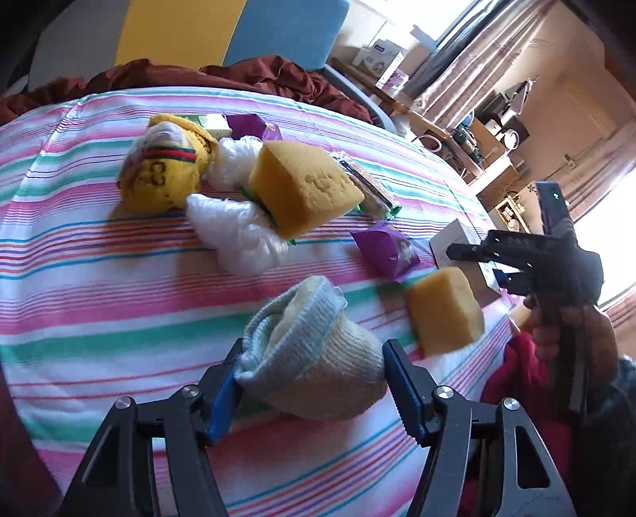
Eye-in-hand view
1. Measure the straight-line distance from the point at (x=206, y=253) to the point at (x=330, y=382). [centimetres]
roughly 11.2 cm
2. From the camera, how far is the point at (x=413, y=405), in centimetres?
Close to 7.0 cm.
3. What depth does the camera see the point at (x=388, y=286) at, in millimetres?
Close to 215 mm.
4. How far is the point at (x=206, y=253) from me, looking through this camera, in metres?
The camera is 0.148 m from the point at (x=206, y=253).
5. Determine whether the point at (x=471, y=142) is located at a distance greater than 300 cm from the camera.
no
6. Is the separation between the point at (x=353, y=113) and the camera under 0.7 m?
yes
